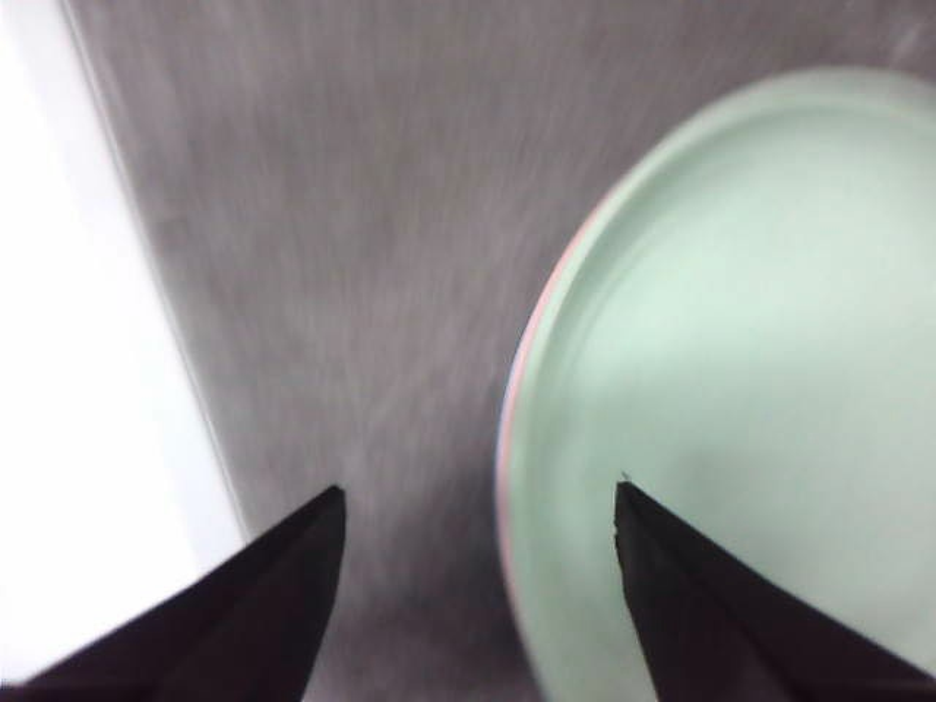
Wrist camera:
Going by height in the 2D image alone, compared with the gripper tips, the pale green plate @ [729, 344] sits higher.
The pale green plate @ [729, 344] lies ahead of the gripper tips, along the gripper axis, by 89 mm.
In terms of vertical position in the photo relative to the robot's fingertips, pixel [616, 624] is further down.
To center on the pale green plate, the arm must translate right.
